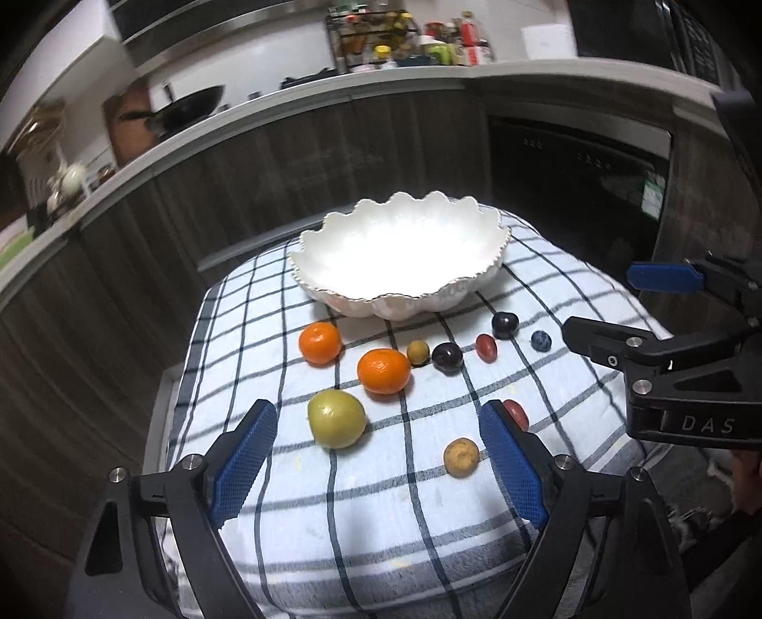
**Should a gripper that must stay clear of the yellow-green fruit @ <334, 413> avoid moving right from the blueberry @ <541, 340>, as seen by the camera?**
no

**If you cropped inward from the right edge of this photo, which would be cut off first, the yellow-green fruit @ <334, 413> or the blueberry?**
the blueberry

